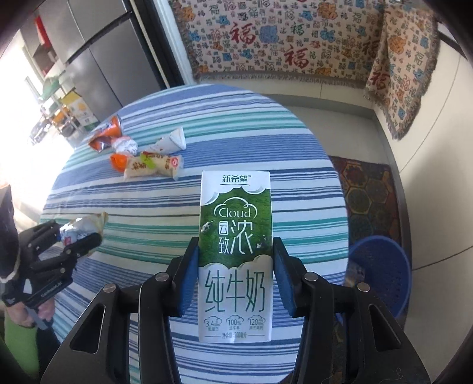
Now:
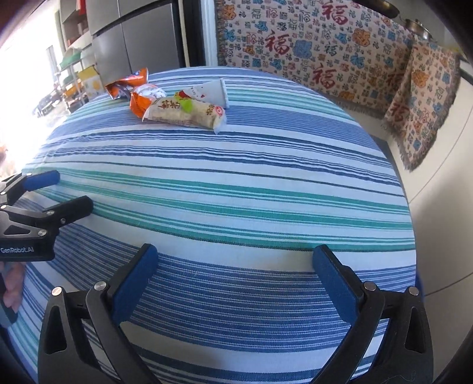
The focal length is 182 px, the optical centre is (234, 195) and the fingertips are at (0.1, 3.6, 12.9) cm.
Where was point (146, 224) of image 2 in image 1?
[142, 257]
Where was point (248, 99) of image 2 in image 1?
[202, 131]
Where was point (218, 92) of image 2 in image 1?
[171, 144]
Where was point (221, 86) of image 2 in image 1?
[172, 139]
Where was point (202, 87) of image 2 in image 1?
[159, 143]
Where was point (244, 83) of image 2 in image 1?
[201, 108]
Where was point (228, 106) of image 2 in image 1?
[185, 146]
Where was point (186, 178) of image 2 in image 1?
[161, 223]
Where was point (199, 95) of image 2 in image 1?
[158, 149]
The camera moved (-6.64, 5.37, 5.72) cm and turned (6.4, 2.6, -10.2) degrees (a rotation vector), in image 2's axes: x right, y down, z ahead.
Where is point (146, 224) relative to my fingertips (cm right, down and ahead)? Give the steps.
In image 1: (142, 257)
Lens distortion: too large to triangulate
Estimated depth: about 11.8 cm
Right of the camera: about -6.3 cm
Down from the camera: about 2.1 cm
From the fingertips = (right, down, depth) - fingertips = (-6.3, 2.1, 11.8) - (0.1, 3.6, 12.9) = (-6.4, -1.5, -1.1) cm
Between the fingers? no
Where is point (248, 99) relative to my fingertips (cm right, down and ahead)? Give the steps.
In image 1: (202, 131)
Lens distortion: too large to triangulate
Estimated depth: about 22.6 cm
Right of the camera: about 1.8 cm
Down from the camera: about -13.2 cm
From the fingertips = (right, down, depth) - fingertips = (1.8, -13.2, 22.6) - (0.1, 3.6, 12.9) = (1.7, -16.8, 9.7) cm
Between the fingers? no
